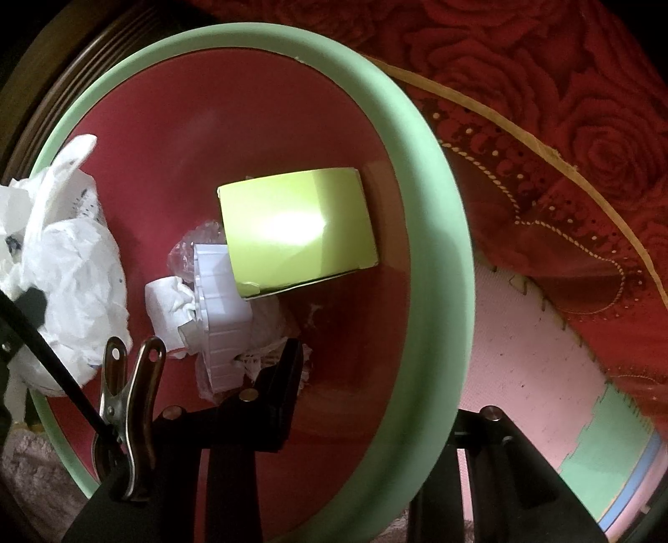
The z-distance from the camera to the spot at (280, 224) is 105 mm.
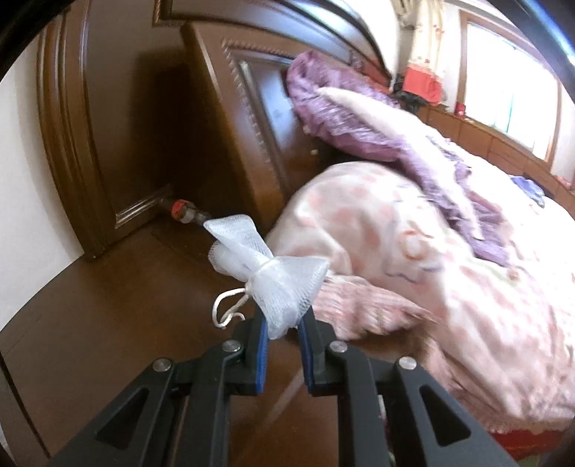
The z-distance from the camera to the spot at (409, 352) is 171 mm.
